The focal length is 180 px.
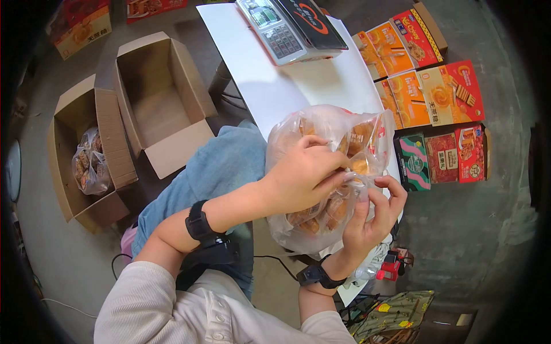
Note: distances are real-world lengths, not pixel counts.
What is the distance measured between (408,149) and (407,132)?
0.436ft

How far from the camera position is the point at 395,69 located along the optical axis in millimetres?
919

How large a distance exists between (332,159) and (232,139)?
0.18 meters

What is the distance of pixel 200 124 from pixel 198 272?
1.539ft

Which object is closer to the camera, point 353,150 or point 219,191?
point 219,191

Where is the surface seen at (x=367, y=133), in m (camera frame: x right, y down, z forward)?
(0.185, -0.069, 0.313)

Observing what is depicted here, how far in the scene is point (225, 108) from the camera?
2.665 feet

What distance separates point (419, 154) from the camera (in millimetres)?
1035

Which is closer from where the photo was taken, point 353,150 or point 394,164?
point 353,150

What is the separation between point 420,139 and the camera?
0.98 metres

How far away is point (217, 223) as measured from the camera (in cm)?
21.8

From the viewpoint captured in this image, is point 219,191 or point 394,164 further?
point 394,164

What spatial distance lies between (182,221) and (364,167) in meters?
0.31

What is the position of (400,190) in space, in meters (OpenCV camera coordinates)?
(0.153, 0.028, 0.173)

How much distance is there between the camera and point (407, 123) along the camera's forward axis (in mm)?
994

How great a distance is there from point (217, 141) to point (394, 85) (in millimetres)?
1273

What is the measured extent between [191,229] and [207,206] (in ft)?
0.14

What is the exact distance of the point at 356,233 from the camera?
19.2 centimetres

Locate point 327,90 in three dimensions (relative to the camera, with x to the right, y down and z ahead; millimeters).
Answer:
(201, -294, 599)

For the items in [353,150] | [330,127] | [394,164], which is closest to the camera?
[330,127]

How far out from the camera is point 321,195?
0.20m

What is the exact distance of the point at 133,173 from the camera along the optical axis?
48.1 cm

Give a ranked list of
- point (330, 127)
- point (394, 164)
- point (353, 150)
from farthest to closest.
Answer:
point (394, 164) > point (353, 150) > point (330, 127)
